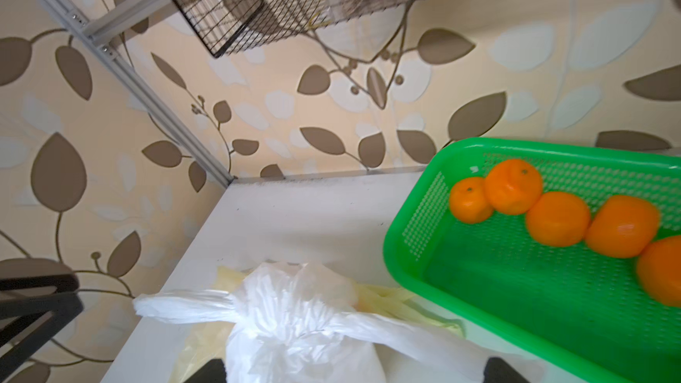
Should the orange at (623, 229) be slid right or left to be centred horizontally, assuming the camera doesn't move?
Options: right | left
left

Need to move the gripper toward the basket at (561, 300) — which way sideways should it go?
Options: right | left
right

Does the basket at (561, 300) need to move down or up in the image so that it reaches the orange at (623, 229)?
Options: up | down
up

